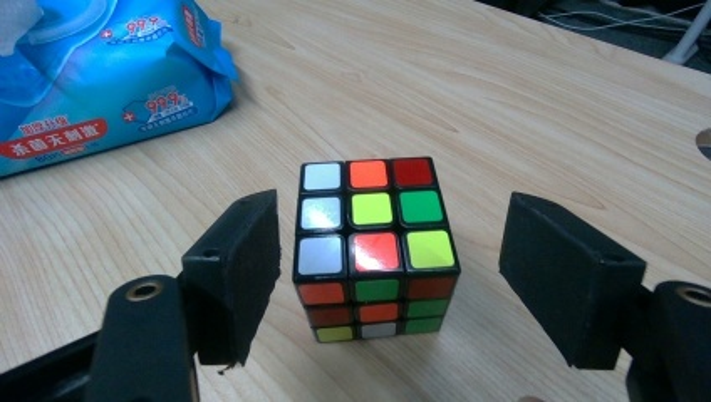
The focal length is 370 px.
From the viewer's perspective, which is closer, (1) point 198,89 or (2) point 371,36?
(1) point 198,89

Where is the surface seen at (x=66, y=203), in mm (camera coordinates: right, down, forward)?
(-176, 2, 220)

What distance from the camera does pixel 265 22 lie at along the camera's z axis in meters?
0.373

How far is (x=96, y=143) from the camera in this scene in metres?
0.236

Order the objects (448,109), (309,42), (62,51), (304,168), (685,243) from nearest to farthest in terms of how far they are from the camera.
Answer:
(304,168)
(685,243)
(62,51)
(448,109)
(309,42)

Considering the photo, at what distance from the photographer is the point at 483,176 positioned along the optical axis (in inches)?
8.70

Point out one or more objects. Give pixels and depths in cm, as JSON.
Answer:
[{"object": "multicoloured puzzle cube", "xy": [374, 243], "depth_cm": 12.6}]

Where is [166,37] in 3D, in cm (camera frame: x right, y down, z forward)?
(-11.6, -10.1, 22.4)

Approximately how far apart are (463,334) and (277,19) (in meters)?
0.352

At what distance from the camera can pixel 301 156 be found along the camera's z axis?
0.239 meters

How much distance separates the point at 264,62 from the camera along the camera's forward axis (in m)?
0.320

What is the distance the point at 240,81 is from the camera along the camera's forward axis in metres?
0.301

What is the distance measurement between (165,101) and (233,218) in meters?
0.197

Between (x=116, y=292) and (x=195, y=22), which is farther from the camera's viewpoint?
(x=195, y=22)

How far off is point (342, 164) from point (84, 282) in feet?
0.486

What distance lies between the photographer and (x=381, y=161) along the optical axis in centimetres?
15.2

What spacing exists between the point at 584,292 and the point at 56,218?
263mm

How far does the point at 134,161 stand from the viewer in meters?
0.242
